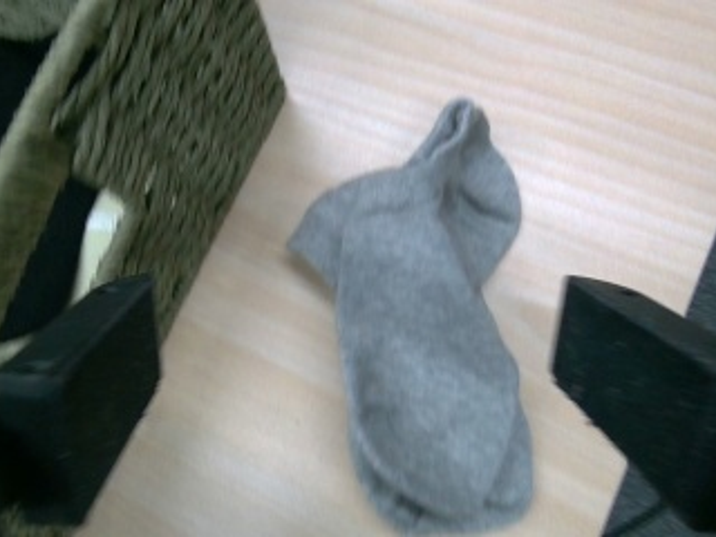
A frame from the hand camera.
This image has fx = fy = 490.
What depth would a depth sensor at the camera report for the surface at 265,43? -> 18.9 cm
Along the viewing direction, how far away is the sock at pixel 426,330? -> 18.5 cm
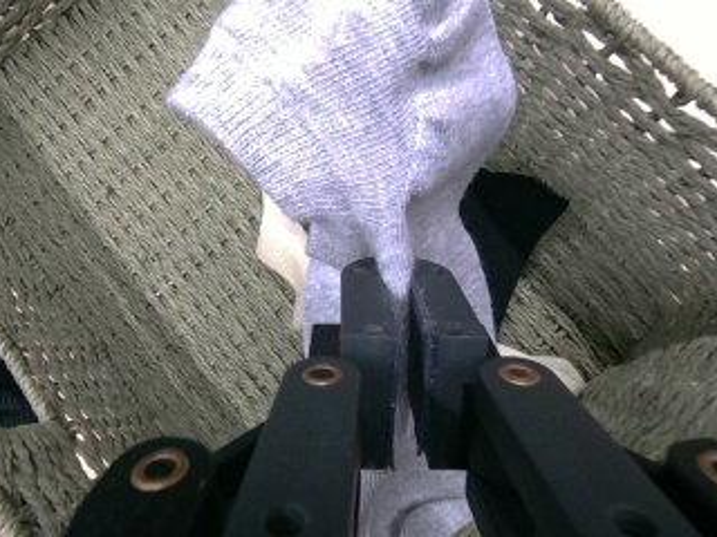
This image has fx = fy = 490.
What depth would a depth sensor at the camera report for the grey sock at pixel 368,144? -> 9.0 cm
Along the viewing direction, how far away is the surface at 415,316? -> 9.1 cm
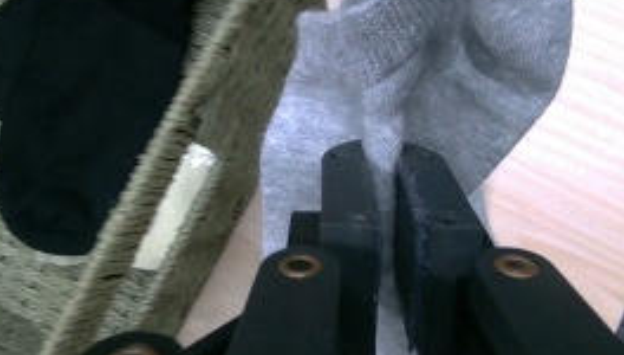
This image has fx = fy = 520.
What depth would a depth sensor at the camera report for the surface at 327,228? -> 7.9 cm
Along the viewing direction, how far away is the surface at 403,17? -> 9.0 cm
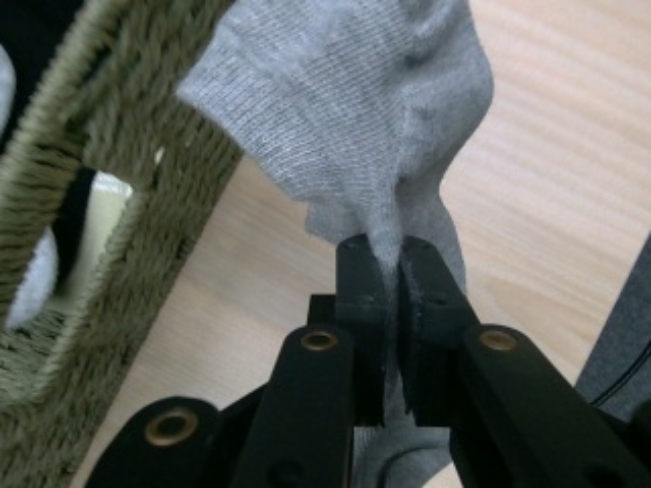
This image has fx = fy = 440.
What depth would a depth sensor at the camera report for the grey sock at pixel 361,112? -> 8.6 cm
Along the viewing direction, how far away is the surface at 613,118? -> 20.5 cm
